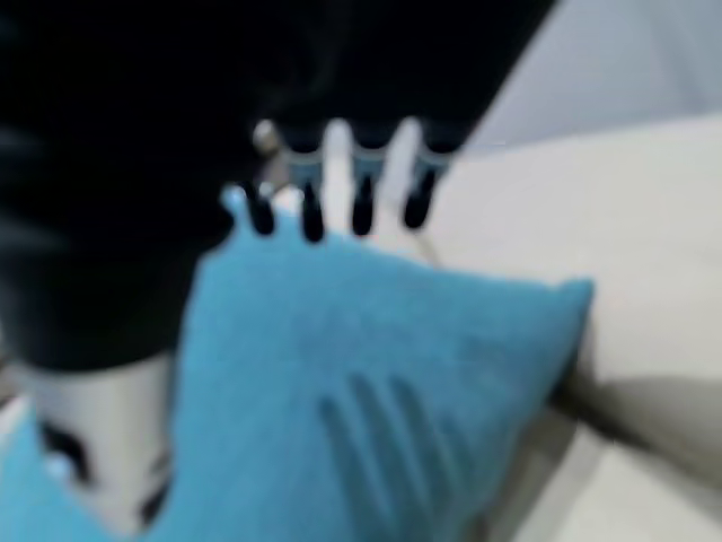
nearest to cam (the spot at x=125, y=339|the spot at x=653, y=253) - the spot at x=125, y=339
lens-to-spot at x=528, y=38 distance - 67 mm
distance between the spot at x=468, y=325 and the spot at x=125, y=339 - 218 mm
